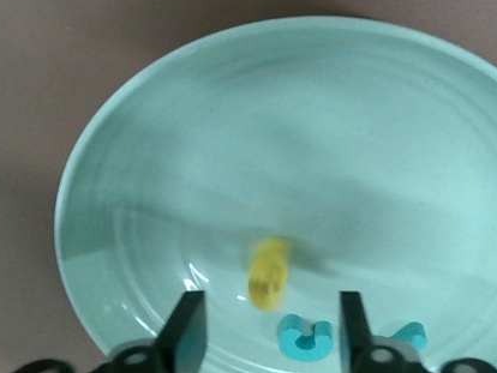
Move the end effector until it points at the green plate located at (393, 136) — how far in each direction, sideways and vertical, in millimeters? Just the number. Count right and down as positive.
(44, -63)
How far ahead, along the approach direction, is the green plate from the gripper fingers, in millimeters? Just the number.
11
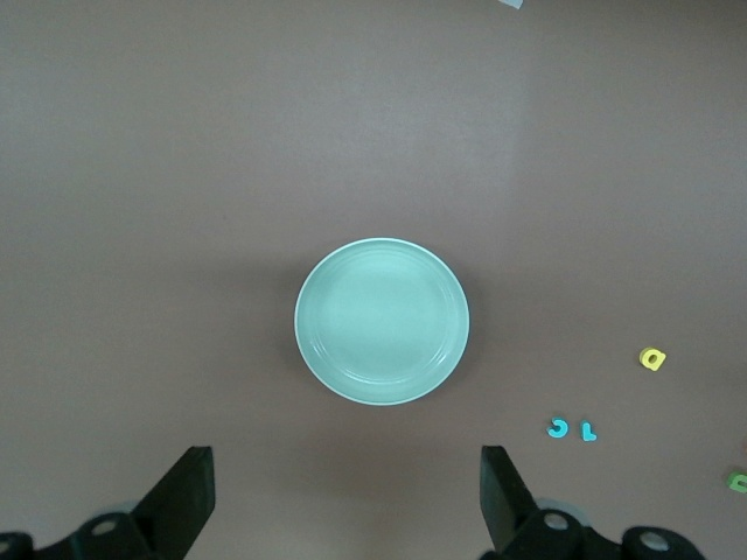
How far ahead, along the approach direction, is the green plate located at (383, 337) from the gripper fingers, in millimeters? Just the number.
372
